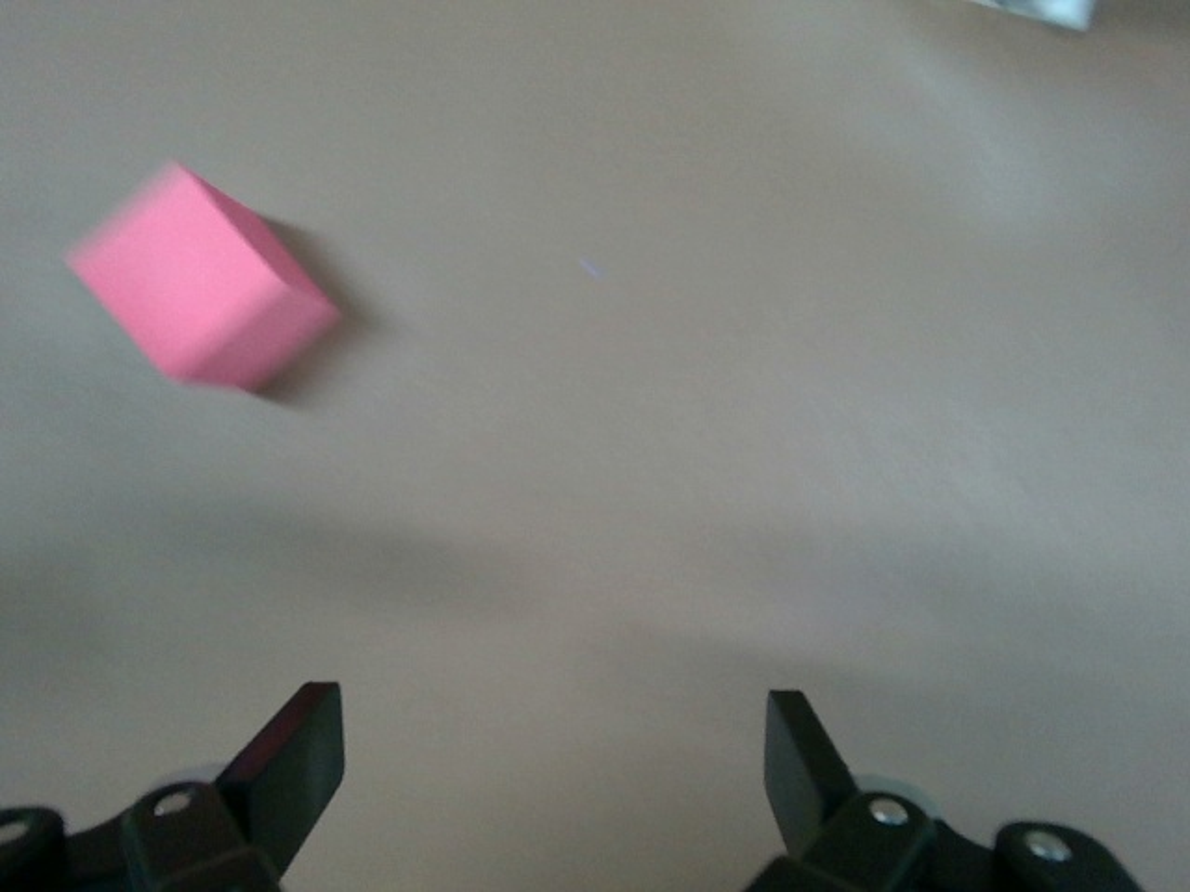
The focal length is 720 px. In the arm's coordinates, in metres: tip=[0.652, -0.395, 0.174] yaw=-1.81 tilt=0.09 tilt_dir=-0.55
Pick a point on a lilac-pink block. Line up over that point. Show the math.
Lilac-pink block: at (183, 264)
Going straight down, the gripper lands at: (569, 585)
Offset right in the picture ≈ -0.146 m
Offset up in the picture ≈ 0.139 m
Picture right, in the arm's axes = (cos(yaw), sin(yaw)) = (cos(-1.81), sin(-1.81)) = (-0.237, -0.972)
Picture up, in the arm's axes = (-sin(yaw), cos(yaw)) = (0.972, -0.237)
Move = offset right × picture right + offset up × picture up = -0.146 × (-0.237, -0.972) + 0.139 × (0.972, -0.237) = (0.170, 0.109) m
New position = tip + move = (0.652, -0.395) + (0.170, 0.109) = (0.822, -0.286) m
Length of the move = √(0.170² + 0.109²) = 0.202 m
Lined up to begin with (within 0.02 m)? 0.202 ≥ 0.02, so no
